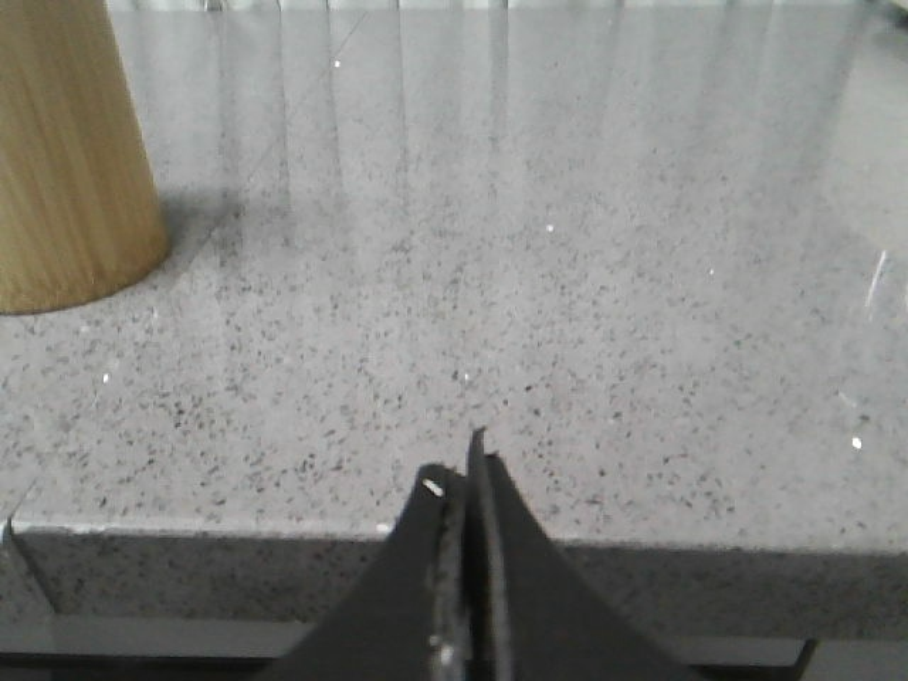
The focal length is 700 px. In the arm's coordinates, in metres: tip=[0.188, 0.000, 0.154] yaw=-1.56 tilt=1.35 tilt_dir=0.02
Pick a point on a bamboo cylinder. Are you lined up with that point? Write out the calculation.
Bamboo cylinder: pixel (82, 234)
Where the gripper would land if lowered straight down: (478, 680)
Error right in the picture ~ -0.134 m
Error up in the picture ~ 0.145 m
Picture right, in the arm's axes = (cos(yaw), sin(yaw)) = (cos(-1.56), sin(-1.56)) = (0.011, -1.000)
Picture up, in the arm's axes = (-sin(yaw), cos(yaw)) = (1.000, 0.011)
Move = error right * picture right + error up * picture up = -0.134 * (0.011, -1.000) + 0.145 * (1.000, 0.011) = (0.144, 0.136) m
New position = tip + move = (0.188, 0.000) + (0.144, 0.136) = (0.332, 0.136) m
Distance to move = sqrt(0.144**2 + 0.136**2) = 0.198 m
Lined up (within 0.02 m)? 0.198 >= 0.02, so no
